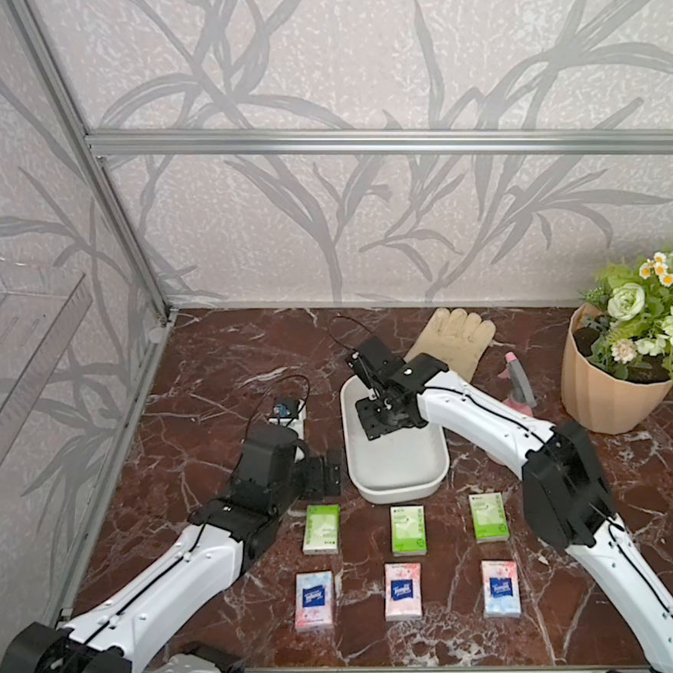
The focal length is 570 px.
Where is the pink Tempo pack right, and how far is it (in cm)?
(402, 579), 83.6 cm
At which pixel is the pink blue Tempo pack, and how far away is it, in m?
(314, 591), 0.822 m
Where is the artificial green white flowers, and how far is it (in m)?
(628, 315), 0.860 m
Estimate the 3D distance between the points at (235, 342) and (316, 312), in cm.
18.0
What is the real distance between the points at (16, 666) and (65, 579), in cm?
57.5
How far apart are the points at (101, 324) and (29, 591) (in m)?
0.460
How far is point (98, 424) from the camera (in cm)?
103.5
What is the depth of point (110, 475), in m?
1.028
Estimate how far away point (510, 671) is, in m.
0.795
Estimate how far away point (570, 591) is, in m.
0.850
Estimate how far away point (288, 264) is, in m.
1.193
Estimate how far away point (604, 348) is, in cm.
92.5
